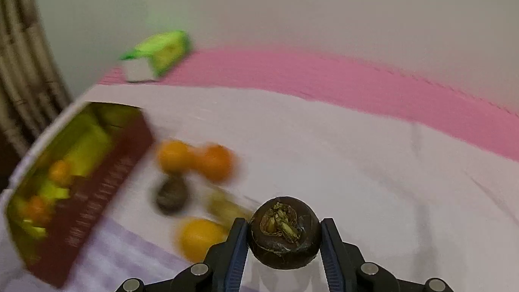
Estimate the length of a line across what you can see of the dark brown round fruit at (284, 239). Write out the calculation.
True size ≈ 3.7 cm
Opposite edges: (280, 269), (290, 197)
Apparent size = √((290 - 280)² + (269 - 197)²) = 73 px
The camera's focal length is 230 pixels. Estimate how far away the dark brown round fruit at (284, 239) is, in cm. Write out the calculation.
Distance from the camera = focal length × true size / apparent size = 230 × 3.7 / 73 = 11.7 cm
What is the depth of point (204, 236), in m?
0.16
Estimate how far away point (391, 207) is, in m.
0.20
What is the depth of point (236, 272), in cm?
8.5
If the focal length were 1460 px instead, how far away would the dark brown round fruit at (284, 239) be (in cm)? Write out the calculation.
Distance from the camera = focal length × true size / apparent size = 1460 × 3.7 / 73 = 74.0 cm
